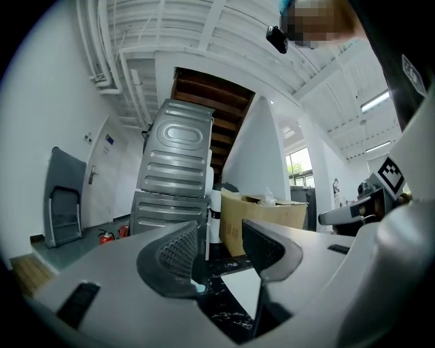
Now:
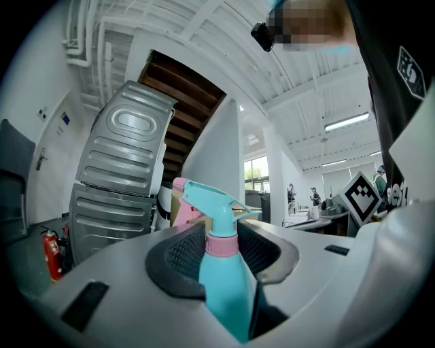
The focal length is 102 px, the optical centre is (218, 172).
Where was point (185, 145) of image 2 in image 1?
[223, 149]
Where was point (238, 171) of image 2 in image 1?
[280, 167]
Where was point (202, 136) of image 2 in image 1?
[238, 137]
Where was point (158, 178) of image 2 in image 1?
[210, 180]
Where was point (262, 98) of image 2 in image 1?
[291, 89]
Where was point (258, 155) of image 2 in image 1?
[297, 148]
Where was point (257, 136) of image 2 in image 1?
[292, 128]
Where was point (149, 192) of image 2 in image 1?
[204, 193]
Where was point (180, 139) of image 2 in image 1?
[218, 144]
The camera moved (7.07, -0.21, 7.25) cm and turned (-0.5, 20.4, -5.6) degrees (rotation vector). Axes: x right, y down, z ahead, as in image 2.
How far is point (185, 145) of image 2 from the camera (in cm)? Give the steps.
In image 1: (223, 149)
Lens distortion: small
With the camera's turn undone = (223, 149) rotated by (0.5, -20.4, 5.6) degrees = (188, 146)
Shift in x = 188 - 185 = 3 px, too small to triangulate
Depth by eye: about 195.0 cm
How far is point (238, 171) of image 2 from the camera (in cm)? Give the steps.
In image 1: (280, 167)
Lens distortion: too large to triangulate
Depth by eye: about 112.5 cm
